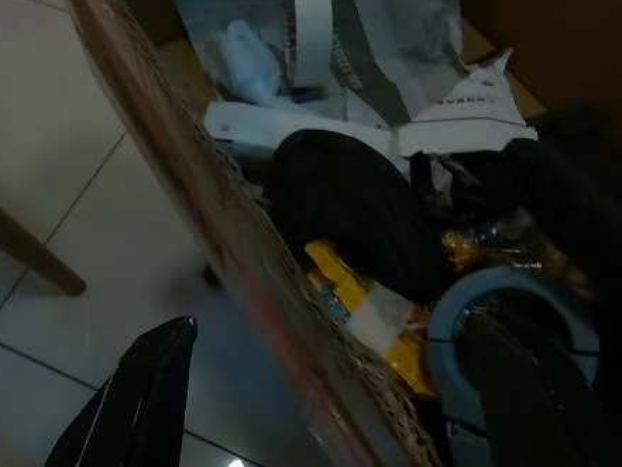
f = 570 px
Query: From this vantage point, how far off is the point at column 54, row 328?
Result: It's about 80.4 cm away.
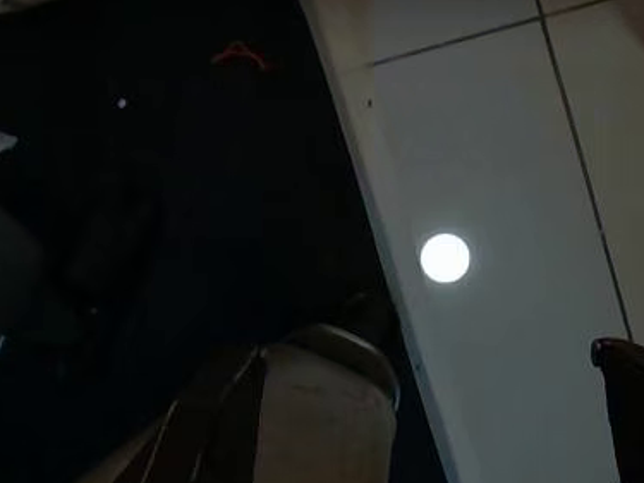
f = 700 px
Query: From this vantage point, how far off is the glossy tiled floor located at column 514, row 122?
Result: It's about 64.6 cm away.
